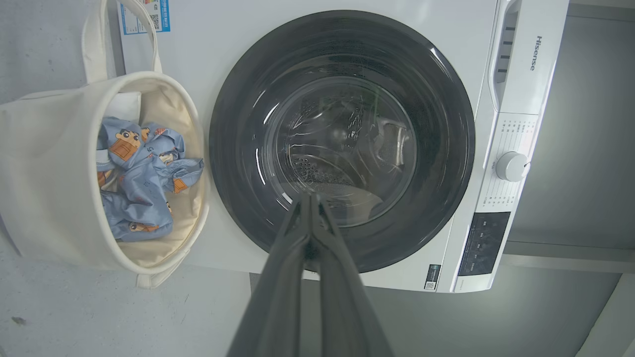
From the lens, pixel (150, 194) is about 386 mm away.
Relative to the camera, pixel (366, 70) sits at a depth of 437 mm.
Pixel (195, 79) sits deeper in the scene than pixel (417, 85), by 62 mm.
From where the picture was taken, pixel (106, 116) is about 360 mm away.
